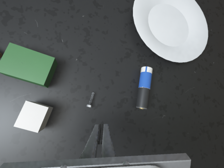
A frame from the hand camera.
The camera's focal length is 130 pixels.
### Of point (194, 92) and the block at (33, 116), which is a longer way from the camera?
point (194, 92)

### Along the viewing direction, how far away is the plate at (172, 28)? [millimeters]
248mm

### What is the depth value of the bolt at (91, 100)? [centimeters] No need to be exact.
18cm

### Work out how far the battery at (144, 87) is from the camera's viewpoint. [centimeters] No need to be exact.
20cm

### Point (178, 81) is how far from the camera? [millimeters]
235mm

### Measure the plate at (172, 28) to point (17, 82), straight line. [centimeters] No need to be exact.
27cm

